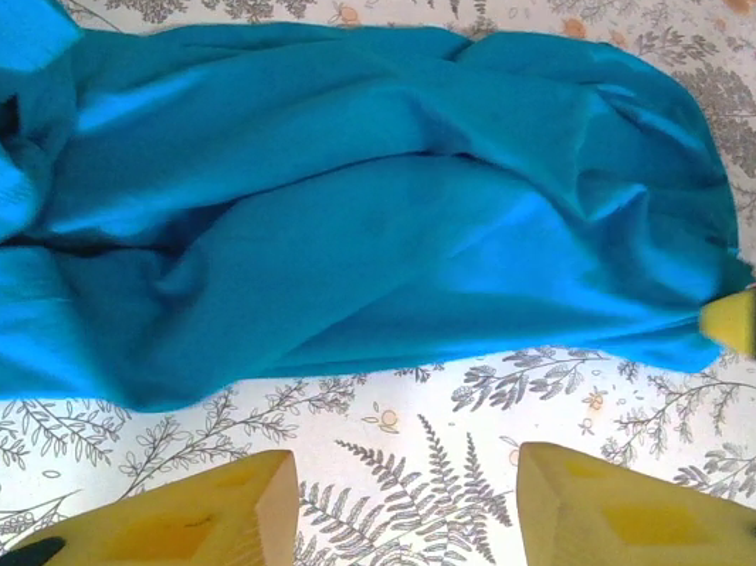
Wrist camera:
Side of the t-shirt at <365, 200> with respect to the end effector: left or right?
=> left
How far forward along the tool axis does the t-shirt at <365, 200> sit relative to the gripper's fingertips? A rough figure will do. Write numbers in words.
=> sixteen centimetres
